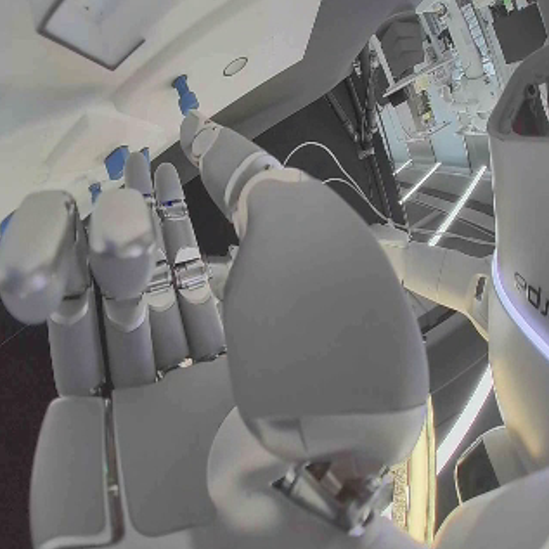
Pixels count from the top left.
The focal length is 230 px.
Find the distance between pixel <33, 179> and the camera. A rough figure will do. 0.11 meters
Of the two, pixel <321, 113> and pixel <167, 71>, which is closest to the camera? pixel <167, 71>
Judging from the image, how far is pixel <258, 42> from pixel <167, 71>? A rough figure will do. 0.08 meters
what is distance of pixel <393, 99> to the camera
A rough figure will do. 2.57 meters
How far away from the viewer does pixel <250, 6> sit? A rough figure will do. 0.10 meters
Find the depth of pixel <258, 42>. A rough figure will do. 0.15 meters
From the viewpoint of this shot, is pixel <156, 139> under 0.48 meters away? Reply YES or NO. YES
